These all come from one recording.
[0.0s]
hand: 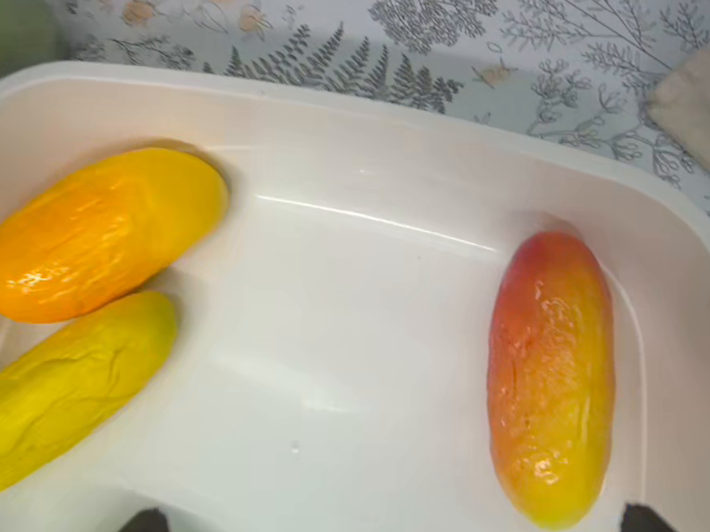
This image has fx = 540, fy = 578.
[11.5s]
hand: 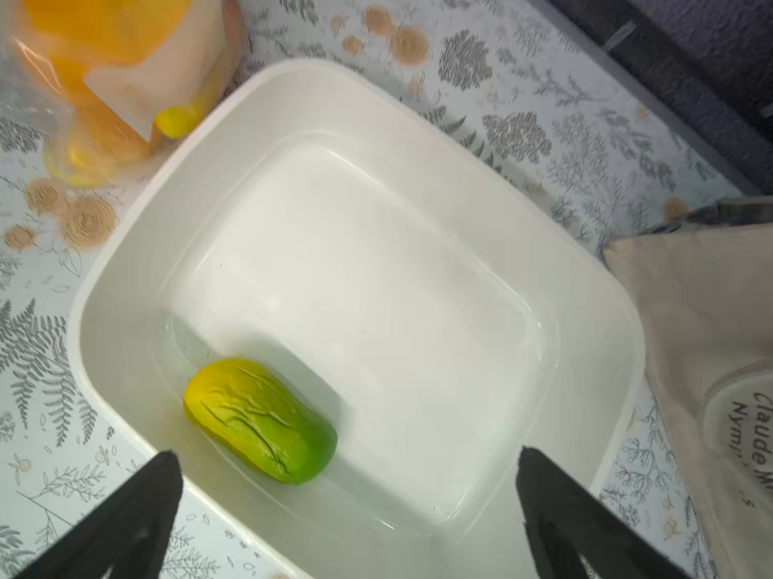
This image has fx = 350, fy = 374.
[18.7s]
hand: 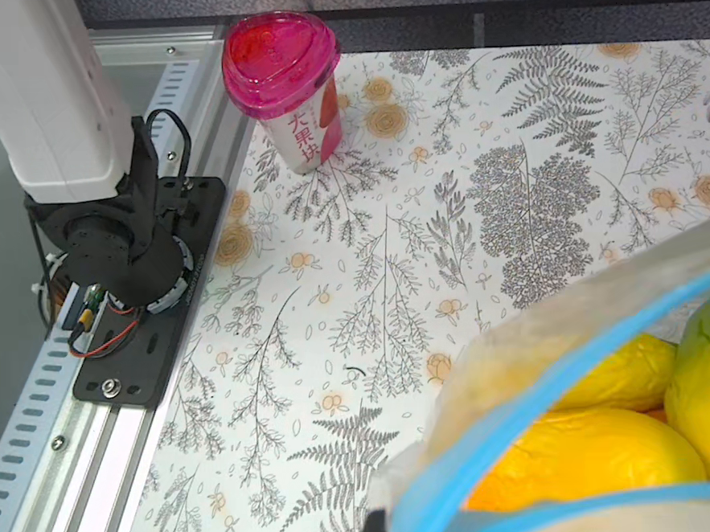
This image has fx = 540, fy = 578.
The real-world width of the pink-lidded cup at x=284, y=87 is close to 3.4 inches.
